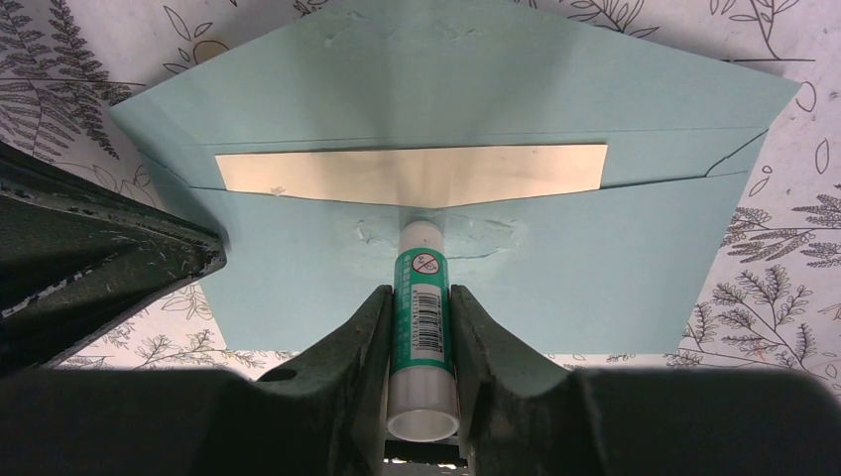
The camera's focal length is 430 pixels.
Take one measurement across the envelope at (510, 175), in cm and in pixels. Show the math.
Real size ~ 21.9 cm
Edges: (150, 172), (746, 178)
Size in pixels = sqrt((746 - 150)**2 + (178 - 172)**2) = 596 px
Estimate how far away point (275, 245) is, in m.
0.18
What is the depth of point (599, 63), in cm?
13.1
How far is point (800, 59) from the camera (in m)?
0.13
